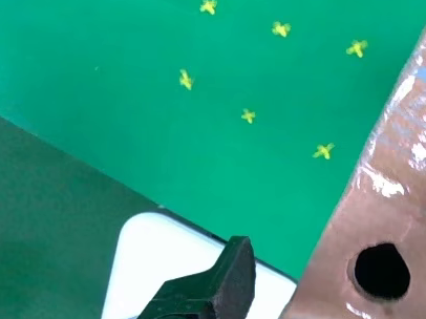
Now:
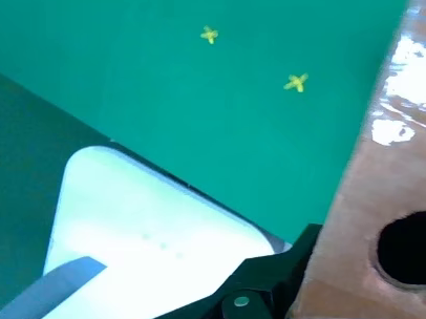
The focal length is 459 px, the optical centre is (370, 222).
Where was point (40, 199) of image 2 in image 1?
[97, 263]
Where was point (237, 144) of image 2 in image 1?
[273, 205]
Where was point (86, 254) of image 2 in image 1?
[137, 311]
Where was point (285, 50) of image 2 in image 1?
[313, 122]
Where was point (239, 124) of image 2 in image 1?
[274, 188]
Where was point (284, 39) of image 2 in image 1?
[312, 113]
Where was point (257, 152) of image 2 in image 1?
[291, 212]
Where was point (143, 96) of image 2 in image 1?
[189, 167]
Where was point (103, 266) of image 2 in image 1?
out of view
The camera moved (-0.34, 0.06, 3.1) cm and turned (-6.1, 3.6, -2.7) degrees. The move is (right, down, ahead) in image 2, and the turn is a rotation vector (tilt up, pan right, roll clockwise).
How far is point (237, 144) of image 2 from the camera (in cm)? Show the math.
In image 1: (273, 205)
Lens distortion: small
With the camera's turn undone = (273, 205) rotated by (6.1, -3.6, 2.7) degrees = (243, 150)
Parallax in x = 243 - 237 = 6 px, too small to triangulate
Depth ≈ 36.9 cm
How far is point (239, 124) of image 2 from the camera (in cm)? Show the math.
In image 1: (274, 188)
Lens distortion: small
With the camera's turn undone = (274, 188) rotated by (6.1, -3.6, 2.7) degrees = (245, 132)
Parallax in y = 132 - 124 = 8 px, too small to triangulate
Depth ≈ 36.0 cm
